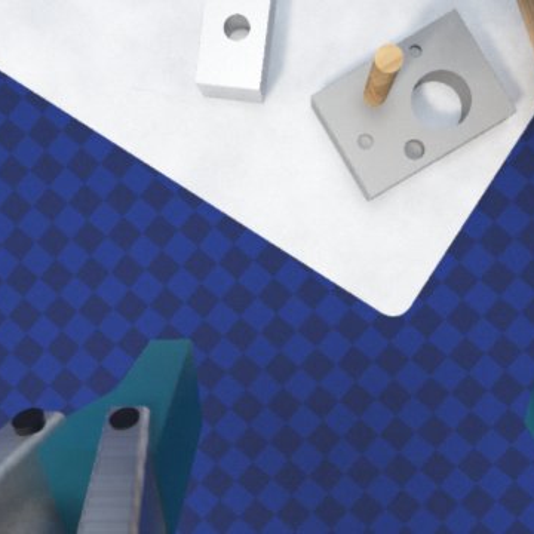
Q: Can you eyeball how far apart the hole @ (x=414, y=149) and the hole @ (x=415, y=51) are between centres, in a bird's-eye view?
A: 5.4 cm
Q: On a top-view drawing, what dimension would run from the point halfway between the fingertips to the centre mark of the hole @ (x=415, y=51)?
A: 14.9 cm
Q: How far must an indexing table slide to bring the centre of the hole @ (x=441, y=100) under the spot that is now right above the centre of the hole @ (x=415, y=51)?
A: 3.1 cm
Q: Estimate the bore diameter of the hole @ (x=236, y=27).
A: 1.5 cm
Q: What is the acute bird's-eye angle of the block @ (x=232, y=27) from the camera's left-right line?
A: 83 degrees
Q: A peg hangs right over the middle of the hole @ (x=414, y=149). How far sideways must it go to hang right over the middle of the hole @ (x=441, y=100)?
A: 3.1 cm
